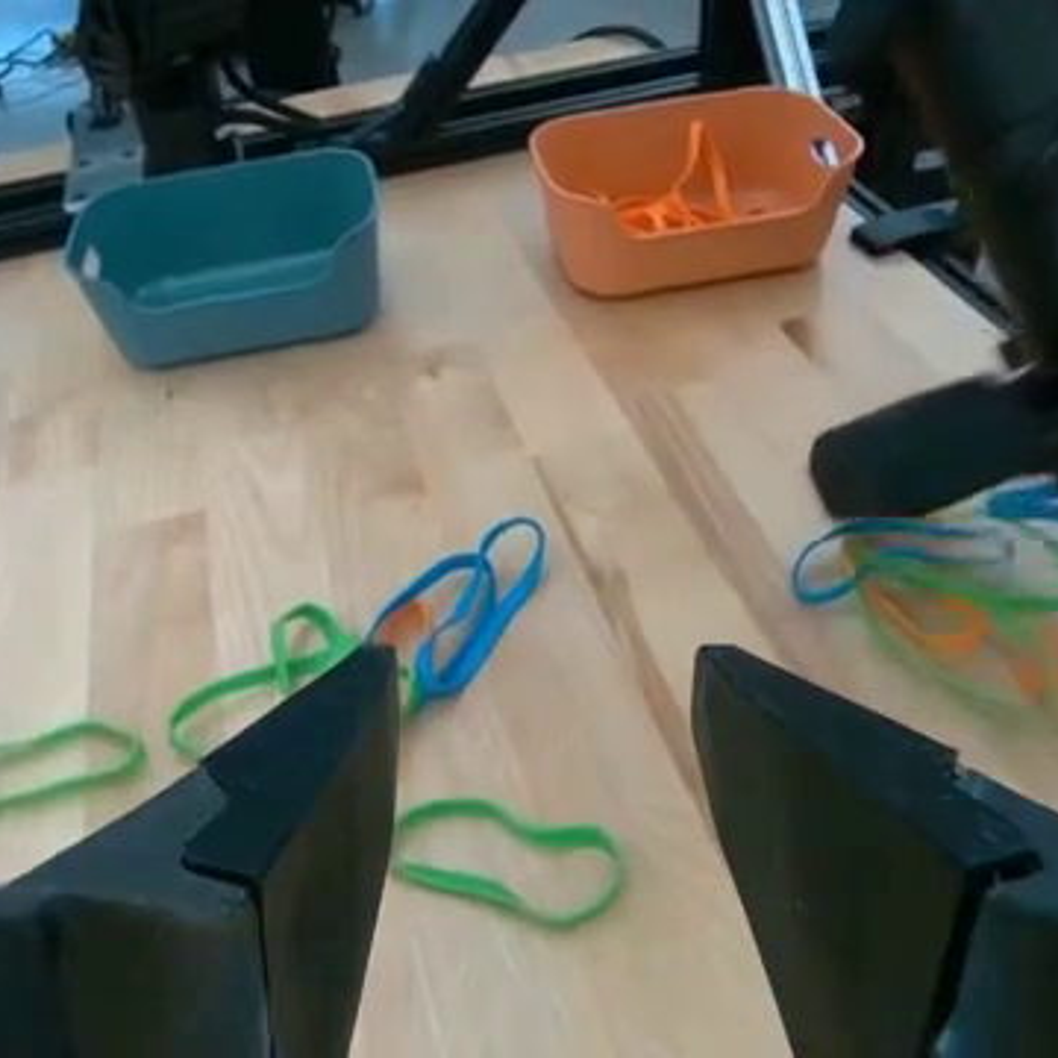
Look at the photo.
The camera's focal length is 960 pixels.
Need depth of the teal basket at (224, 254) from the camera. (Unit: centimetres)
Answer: Looks like 53.2 centimetres.
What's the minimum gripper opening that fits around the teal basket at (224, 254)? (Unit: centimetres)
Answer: That'd be about 14.2 centimetres.
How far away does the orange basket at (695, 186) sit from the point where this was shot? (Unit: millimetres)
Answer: Its depth is about 532 millimetres.
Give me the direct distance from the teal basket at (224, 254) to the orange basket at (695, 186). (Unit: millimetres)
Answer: roughly 266 millimetres
